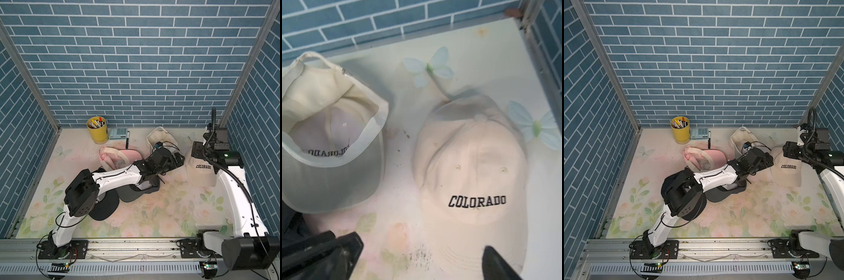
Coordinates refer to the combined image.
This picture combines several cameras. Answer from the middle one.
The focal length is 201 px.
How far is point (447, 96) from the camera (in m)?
0.431
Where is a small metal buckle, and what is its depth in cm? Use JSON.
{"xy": [345, 72], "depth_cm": 37.6}
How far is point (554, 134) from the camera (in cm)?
37.9
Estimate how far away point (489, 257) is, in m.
0.090
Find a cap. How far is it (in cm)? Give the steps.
Location: (472, 172)
Edge pixels: (420, 198), (526, 179)
Size in the image = sqrt((526 - 420)^2 + (198 - 179)^2) = 108 px
Real size: about 17.2 cm
Distance = focal length * real size / size in the image = 201 * 17.2 / 108 = 32.0 cm
